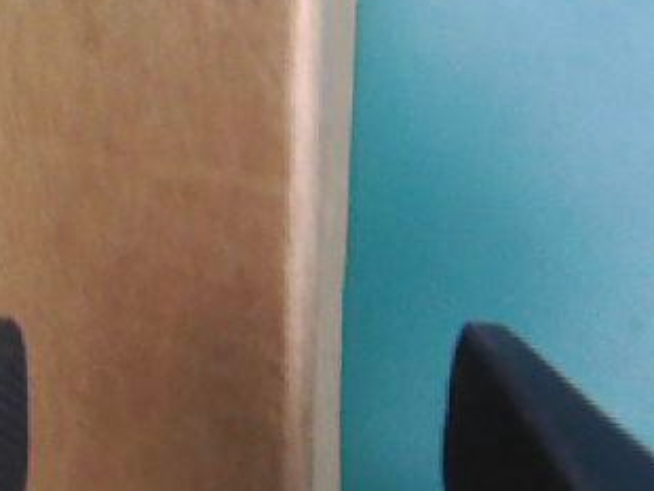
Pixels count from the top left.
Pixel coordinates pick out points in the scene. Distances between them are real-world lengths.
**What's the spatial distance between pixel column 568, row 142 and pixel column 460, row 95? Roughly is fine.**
1 inch

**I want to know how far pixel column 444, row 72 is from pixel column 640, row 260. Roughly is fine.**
2 inches

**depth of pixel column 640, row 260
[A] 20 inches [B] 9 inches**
B

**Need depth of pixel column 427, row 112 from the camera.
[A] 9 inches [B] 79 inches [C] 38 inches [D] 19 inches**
A

